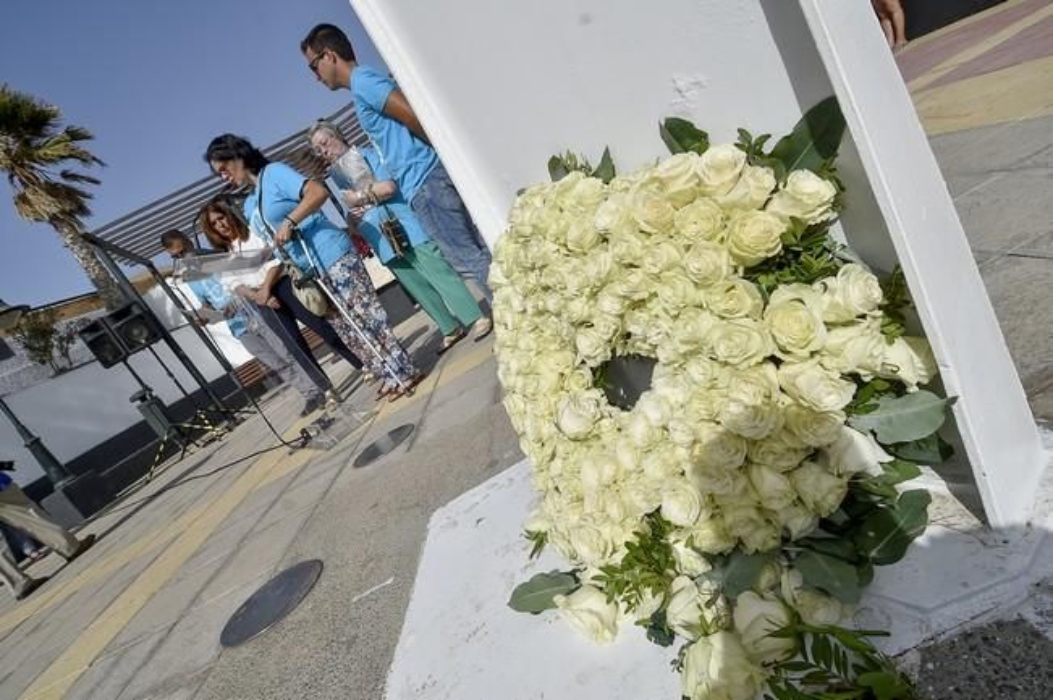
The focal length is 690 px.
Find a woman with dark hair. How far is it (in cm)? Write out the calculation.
Location: (312, 241)
Edge pixels: (225, 134), (410, 387)
Apparent span = √((410 - 225)² + (387 - 134)²) = 313 px
Physical span ≈ 183.4 cm
Distance = focal length × physical span / apparent span = 690 × 183.4 / 313 = 404.3 cm
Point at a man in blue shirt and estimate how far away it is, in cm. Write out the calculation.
Location: (403, 154)
Edge pixels: (319, 25), (490, 325)
Apparent span = √((490 - 319)² + (325 - 25)²) = 345 px
Physical span ≈ 177.7 cm
Distance = focal length × physical span / apparent span = 690 × 177.7 / 345 = 355.4 cm
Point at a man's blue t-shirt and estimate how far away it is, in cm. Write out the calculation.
Location: (390, 131)
Edge pixels: (355, 67), (419, 189)
Apparent span = √((419 - 355)² + (189 - 67)²) = 138 px
Physical span ≈ 70.2 cm
Distance = focal length × physical span / apparent span = 690 × 70.2 / 138 = 351.0 cm
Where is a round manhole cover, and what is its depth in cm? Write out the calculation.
Location: (270, 603)
Edge pixels: (222, 644), (319, 561)
Apparent span = √((319 - 222)² + (644 - 561)²) = 128 px
Physical span ≈ 48.9 cm
Distance = focal length × physical span / apparent span = 690 × 48.9 / 128 = 263.6 cm
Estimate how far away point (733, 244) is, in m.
1.370
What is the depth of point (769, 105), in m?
1.372
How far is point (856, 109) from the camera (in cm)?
126.0
